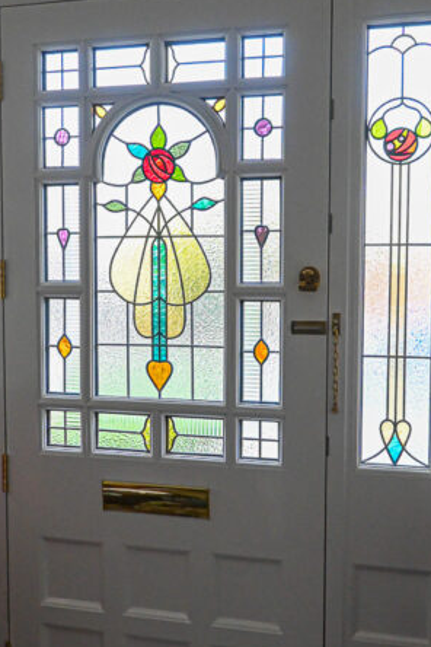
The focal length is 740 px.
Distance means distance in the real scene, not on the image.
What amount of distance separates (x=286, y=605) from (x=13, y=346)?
1088 millimetres

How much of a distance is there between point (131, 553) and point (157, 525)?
13cm

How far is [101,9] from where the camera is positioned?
2084 mm

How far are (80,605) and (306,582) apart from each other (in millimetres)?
693

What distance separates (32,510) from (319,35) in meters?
1.60

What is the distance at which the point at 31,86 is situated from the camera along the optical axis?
7.01 ft

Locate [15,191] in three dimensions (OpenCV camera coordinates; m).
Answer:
(-0.60, -0.39, 2.17)

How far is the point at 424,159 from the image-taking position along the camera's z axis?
1.94 m

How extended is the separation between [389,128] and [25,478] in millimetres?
1461

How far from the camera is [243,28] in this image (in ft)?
6.56

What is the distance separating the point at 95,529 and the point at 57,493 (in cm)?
16

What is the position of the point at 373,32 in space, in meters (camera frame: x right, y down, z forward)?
(0.42, -0.77, 1.95)

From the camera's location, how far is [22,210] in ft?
7.13

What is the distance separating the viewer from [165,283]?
2112mm

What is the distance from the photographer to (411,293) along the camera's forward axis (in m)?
1.98

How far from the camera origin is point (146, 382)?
7.03 ft

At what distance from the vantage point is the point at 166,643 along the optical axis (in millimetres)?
2186

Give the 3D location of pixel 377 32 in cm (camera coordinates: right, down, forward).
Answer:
(43, -77, 195)
